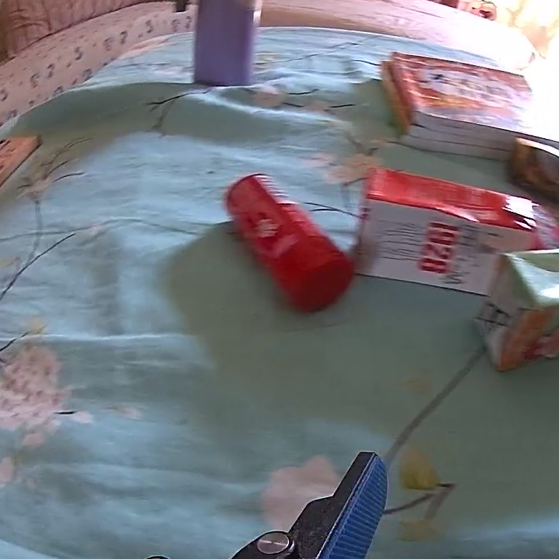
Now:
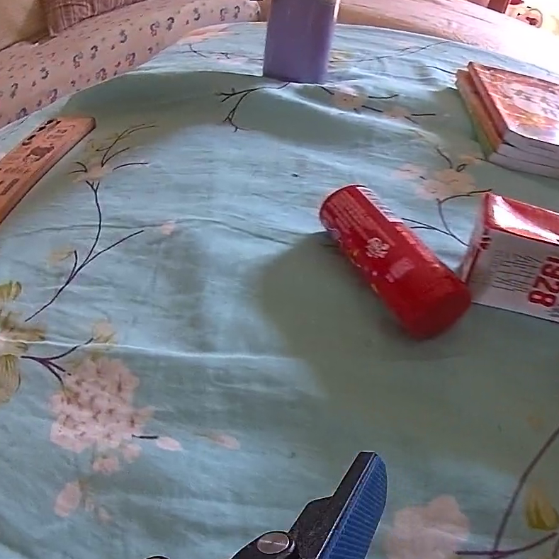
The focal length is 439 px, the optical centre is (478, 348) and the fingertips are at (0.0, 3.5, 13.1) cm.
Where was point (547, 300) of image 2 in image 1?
[439, 267]
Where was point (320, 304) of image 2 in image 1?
[220, 286]
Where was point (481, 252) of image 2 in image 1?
[365, 224]
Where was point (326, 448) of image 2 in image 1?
[214, 415]
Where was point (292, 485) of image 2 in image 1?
[184, 450]
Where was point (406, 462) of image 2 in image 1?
[283, 425]
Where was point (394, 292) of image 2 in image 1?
[280, 268]
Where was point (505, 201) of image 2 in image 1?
[388, 172]
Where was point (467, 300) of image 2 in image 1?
[351, 271]
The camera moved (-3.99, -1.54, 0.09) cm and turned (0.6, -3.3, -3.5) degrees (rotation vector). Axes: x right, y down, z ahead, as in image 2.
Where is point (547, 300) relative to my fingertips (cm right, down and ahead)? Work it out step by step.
Match in image 1: (439, 267)
Lens distortion: small
Without the rotation = (439, 267) rotated by (-0.6, 3.3, 3.5) degrees = (469, 271)
Shift in x = 469 - 547 = -78 px
Pixels from centre = 469 - 478 = -9 px
Depth = (focal length × move right - pixels from centre × move ahead) / shift = (439 × (-3.99) - (-9) × 0.09) / (-78) = (-1751.61 - (-0.81)) / (-78) = -1750.8 / (-78) = 22.4 cm
Right of the camera = (x - centre x) × depth / focal length = (547 - 478) × 22.4 / 439 = 3.5 cm
Down from the camera = (y - centre y) × depth / focal length = (300 - 348) × 22.4 / 439 = -2.4 cm
From the fingertips = (right, down, depth) - fingertips = (3.5, -2.4, 22.4) - (0.0, 3.5, 13.1) = (3.5, -5.9, 9.3) cm
Between the fingers? no
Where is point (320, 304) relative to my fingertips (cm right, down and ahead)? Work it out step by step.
Match in image 1: (220, 286)
Lens distortion: too large to triangulate
Depth by eye ≈ 18.7 cm
Right of the camera ≈ -7.1 cm
Down from the camera ≈ -2.0 cm
From the fingertips = (right, down, depth) - fingertips = (-7.1, -2.0, 18.7) - (0.0, 3.5, 13.1) = (-7.1, -5.5, 5.6) cm
Between the fingers? no
